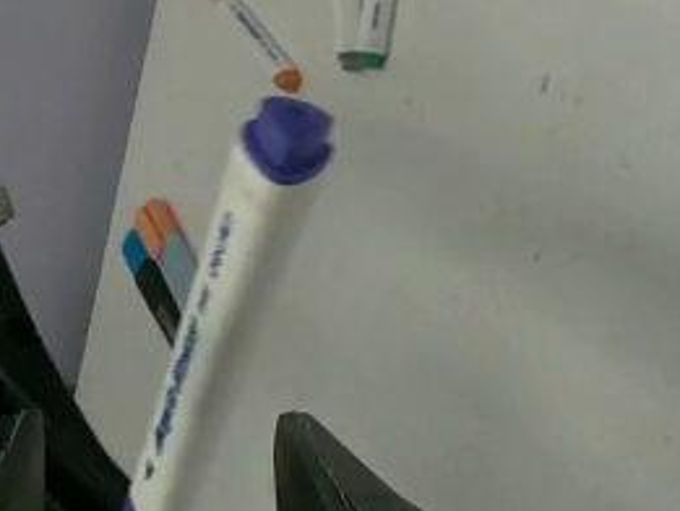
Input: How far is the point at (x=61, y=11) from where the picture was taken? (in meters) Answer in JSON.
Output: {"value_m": 0.688}
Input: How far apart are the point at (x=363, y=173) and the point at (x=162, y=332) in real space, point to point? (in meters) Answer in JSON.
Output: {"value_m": 0.219}
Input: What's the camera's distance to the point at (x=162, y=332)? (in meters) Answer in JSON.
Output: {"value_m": 0.642}
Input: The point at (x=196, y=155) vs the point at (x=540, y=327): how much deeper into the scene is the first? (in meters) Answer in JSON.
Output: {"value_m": 0.226}
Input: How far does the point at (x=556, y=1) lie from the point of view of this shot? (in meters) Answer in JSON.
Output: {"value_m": 0.393}
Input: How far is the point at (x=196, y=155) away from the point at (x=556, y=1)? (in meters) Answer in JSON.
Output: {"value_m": 0.281}
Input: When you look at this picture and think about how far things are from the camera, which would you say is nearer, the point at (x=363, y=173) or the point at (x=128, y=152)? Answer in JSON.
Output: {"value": "point at (x=363, y=173)"}
